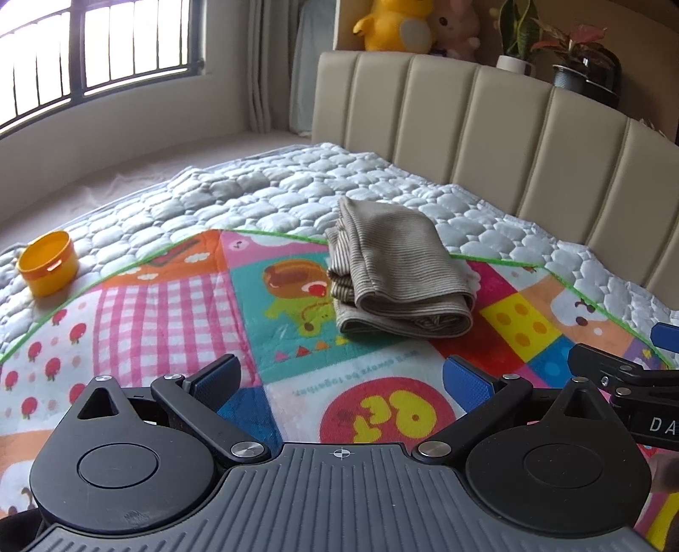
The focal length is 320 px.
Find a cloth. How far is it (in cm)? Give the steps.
Location: (394, 277)
Edge pixels: (330, 263), (460, 272)
Span in pixels = √((460 - 330)² + (272 - 263)²) = 130 px
True span ≈ 16.0 cm
Depth = focal length · true span / span in pixels = 320 · 16.0 / 130 = 39.4 cm
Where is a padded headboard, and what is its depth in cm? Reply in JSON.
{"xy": [562, 161], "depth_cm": 53.3}
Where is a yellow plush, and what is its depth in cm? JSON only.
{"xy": [394, 25], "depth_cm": 79.8}
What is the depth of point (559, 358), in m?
0.336
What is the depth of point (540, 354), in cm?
34.5
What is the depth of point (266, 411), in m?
0.272
